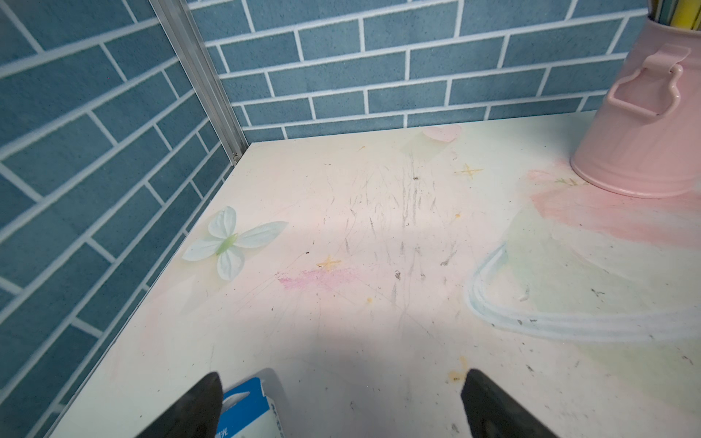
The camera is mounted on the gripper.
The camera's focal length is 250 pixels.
- What's the left-right and up-down distance between where the gripper is pointing and the small blue-and-white cardboard packet seen at (246, 410)?
- left: 60 mm; down: 74 mm
- Is the small blue-and-white cardboard packet seen at (246, 410) beyond where the jaws end up after a 56 mm advance along their pointing direction?
- no
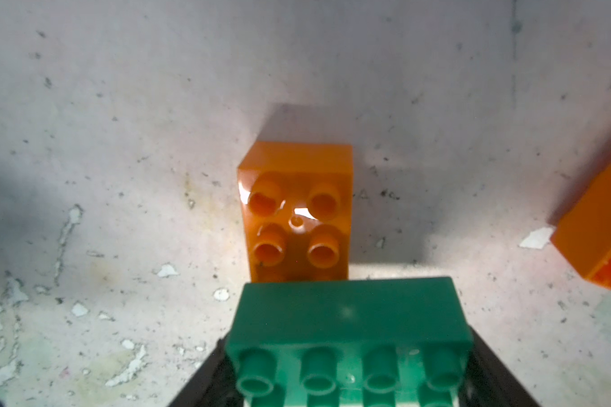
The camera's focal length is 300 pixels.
- What's the left-right and up-down distance between where the gripper is pointing and the green brick seen at (351, 316)?
- right: 2 mm; up: 19 mm
